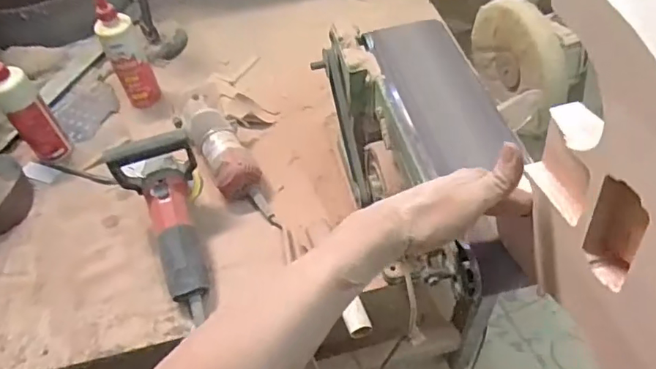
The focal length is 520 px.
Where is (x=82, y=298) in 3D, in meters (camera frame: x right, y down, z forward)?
(-0.377, 0.175, 0.803)

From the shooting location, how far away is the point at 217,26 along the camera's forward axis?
47.23 inches

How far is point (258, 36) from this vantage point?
46.75 inches

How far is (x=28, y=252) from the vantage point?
0.86 m

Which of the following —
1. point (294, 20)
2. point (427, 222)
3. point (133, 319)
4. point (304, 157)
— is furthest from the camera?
point (294, 20)

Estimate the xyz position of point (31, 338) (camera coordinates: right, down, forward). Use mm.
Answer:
(-431, 224, 762)

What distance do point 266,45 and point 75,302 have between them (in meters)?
0.66

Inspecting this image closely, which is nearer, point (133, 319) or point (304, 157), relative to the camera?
point (133, 319)

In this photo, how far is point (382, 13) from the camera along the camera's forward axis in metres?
1.18

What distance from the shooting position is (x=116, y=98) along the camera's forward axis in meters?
1.06

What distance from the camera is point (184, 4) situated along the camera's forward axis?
122.5 centimetres

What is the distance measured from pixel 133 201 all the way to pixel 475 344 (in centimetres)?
82.4

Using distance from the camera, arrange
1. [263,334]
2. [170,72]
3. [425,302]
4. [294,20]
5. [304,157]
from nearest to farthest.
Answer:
[263,334] → [304,157] → [170,72] → [294,20] → [425,302]

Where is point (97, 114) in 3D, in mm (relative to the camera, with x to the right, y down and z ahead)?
(-456, -138, 1037)

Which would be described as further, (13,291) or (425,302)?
(425,302)

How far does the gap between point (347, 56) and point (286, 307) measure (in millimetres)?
419

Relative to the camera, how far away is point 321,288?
1.239 feet

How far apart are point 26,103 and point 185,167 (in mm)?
289

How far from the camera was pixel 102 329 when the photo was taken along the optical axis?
0.76 meters

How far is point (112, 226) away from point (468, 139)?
0.61 meters

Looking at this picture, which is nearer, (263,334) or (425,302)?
(263,334)

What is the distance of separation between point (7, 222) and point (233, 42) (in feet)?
1.91

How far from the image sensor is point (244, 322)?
36.3 centimetres
